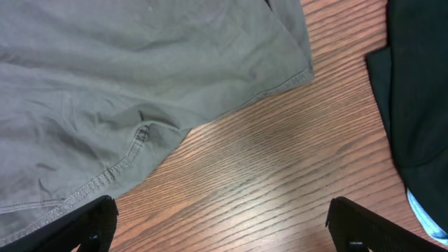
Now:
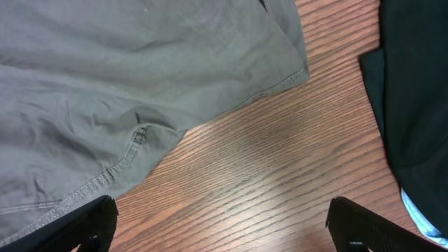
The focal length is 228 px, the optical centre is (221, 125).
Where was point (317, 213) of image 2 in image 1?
[321, 212]
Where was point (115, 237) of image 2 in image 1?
[118, 235]
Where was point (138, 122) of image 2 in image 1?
[142, 120]
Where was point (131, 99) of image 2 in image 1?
[135, 98]
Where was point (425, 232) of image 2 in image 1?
[431, 234]
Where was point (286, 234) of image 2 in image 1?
[290, 233]
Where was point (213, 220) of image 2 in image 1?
[217, 218]
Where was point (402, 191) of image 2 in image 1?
[408, 191]
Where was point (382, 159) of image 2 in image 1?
[388, 159]
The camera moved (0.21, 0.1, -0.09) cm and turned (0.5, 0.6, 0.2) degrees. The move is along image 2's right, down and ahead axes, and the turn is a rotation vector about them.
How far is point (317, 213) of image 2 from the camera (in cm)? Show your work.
In image 1: (321, 212)
Lens distortion: small
With the camera's turn undone = (321, 212) rotated by (-0.5, -0.6, -0.2) degrees = (319, 214)
Parallax in x = 319 - 317 = 2 px, too small to triangulate
Estimated depth ≈ 25.5 cm
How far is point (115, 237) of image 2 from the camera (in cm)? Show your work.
In image 1: (118, 235)
Lens distortion: small
With the camera's turn undone = (118, 235) rotated by (-0.5, -0.6, -0.2) degrees = (115, 238)
Parallax in y = 238 - 237 = 1 px, too small to triangulate
Estimated depth ≈ 28.7 cm
